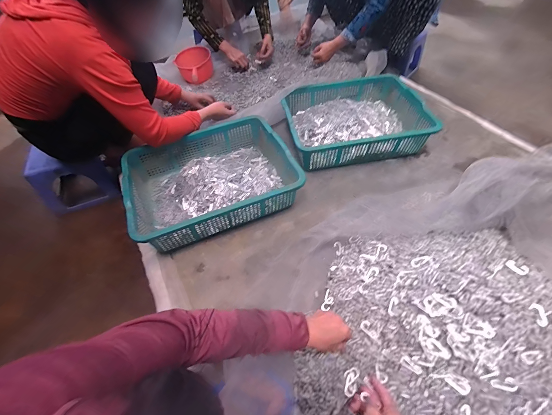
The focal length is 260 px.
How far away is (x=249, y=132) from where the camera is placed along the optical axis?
963 mm

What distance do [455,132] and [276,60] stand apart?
3.156ft

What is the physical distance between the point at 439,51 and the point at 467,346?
179.8 centimetres

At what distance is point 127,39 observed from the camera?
0.730 metres

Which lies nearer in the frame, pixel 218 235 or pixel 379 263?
pixel 379 263

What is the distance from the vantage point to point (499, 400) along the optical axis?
17.82 inches

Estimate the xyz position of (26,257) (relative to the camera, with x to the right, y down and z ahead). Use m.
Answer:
(-0.799, 0.160, 0.831)

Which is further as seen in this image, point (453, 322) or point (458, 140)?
point (458, 140)

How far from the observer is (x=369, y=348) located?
554 millimetres

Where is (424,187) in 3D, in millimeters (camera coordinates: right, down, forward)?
(476, -63, 846)

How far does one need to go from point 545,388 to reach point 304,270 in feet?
1.556

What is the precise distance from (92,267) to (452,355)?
1.017 m

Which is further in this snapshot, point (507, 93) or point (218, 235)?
point (507, 93)

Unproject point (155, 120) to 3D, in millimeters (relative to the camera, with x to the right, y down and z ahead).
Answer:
(-355, -256, 759)

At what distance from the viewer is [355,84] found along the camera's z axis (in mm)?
1058

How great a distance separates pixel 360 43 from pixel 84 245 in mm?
1627

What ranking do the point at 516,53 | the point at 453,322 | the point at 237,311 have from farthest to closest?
the point at 516,53, the point at 453,322, the point at 237,311

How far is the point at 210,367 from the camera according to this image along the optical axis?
594mm

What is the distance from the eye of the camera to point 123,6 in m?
0.670

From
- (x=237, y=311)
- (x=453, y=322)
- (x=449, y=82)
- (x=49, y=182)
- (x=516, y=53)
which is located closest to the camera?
(x=237, y=311)

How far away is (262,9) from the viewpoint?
1.378 meters

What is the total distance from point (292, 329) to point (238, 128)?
0.717 m

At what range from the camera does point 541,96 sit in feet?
4.394
